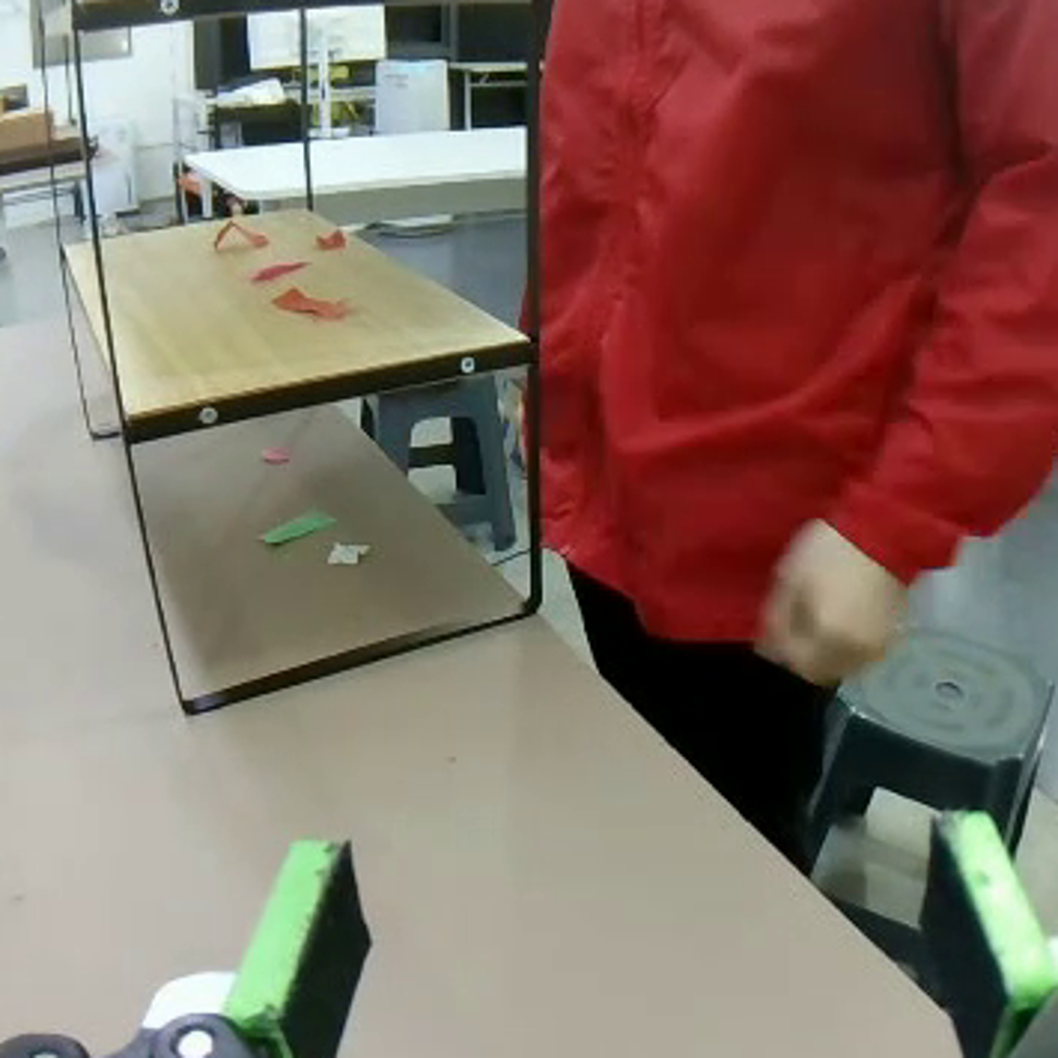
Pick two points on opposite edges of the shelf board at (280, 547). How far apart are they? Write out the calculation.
Actual size ≈ 19.3 cm
Edge pixels: (158, 574), (441, 513)
Apparent size = √((441 − 158)² + (574 − 513)²) = 289 px
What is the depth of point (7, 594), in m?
0.603
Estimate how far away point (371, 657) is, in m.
0.565
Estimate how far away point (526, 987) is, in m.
0.383
